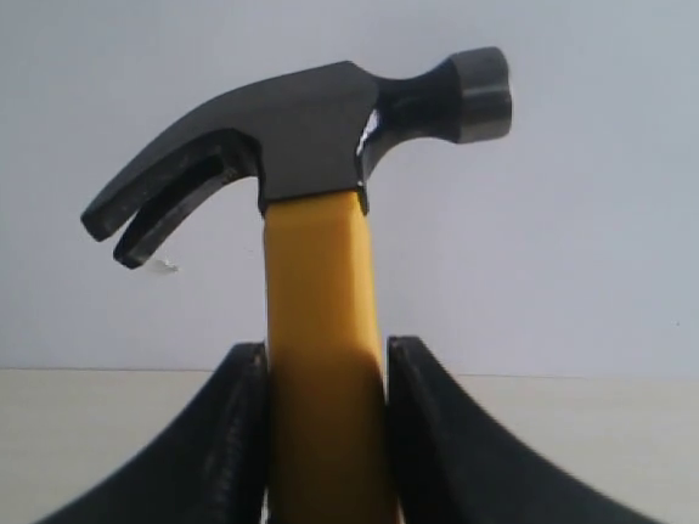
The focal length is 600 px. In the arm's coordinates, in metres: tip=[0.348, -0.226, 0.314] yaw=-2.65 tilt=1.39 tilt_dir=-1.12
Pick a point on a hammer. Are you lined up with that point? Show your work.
Hammer: pixel (311, 275)
Where the gripper would land if lowered vertically: (327, 382)
Error right in the image ≈ -0.009 m
Error up in the image ≈ 0.000 m
Image right, in the arm's axes = (cos(yaw), sin(yaw)) = (cos(-2.65), sin(-2.65)) = (-0.882, -0.472)
Image up, in the arm's axes = (-sin(yaw), cos(yaw)) = (0.472, -0.882)
Move = error right · image right + error up · image up = -0.009 · (-0.882, -0.472) + 0.000 · (0.472, -0.882) = (0.008, 0.004) m
New position = tip + move = (0.348, -0.226) + (0.008, 0.004) = (0.356, -0.222) m
Distance to move = √(0.008² + 0.004²) = 0.009 m
Lined up (within 0.02 m)? 0.009 < 0.02, so yes
